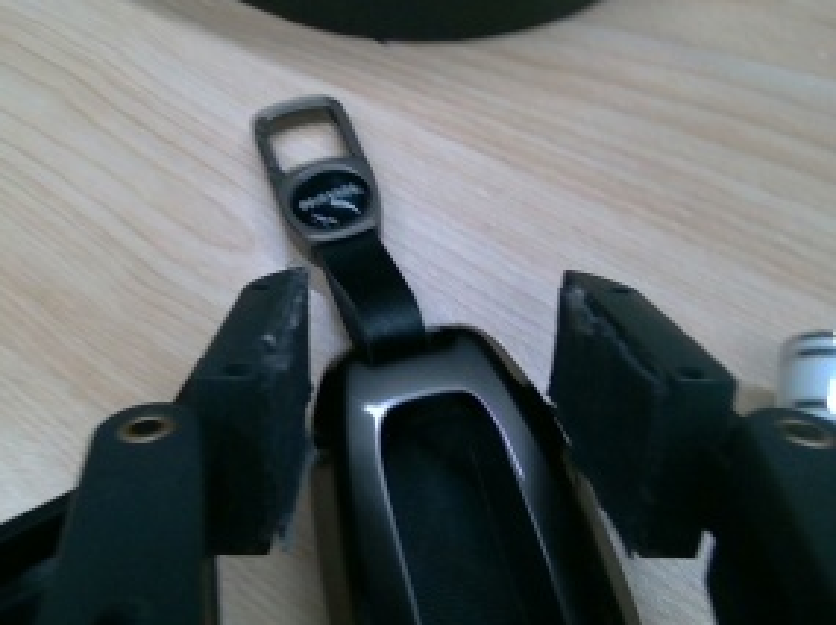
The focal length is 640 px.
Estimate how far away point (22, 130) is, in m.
0.148
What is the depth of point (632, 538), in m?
0.074
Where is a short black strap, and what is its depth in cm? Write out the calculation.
Location: (374, 297)
Opposite edges: (338, 309), (403, 282)
Size in the image = √((403 − 338)² + (309 − 282)²) = 70 px
Real size ≈ 1.1 cm
Distance = focal length × real size / size in the image = 640 × 1.1 / 70 = 10.1 cm
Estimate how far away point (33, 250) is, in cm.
13.1
